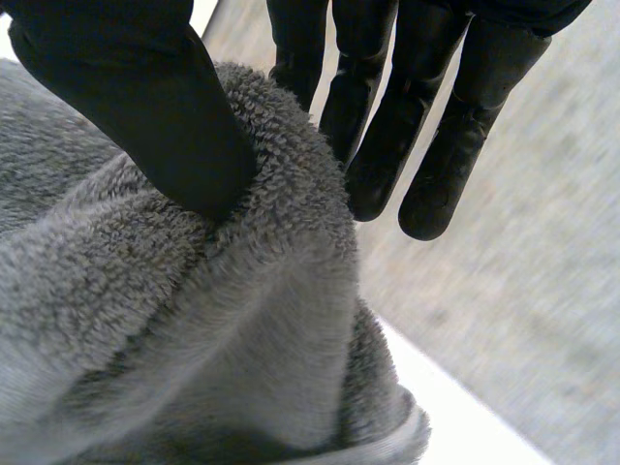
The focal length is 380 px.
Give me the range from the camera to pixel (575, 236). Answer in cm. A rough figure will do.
54
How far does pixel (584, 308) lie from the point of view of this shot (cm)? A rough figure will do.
54
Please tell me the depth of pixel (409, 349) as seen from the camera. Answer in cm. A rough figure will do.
65
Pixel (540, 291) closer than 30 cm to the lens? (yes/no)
no
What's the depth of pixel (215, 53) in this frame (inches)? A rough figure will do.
35
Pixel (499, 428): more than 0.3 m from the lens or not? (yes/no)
yes
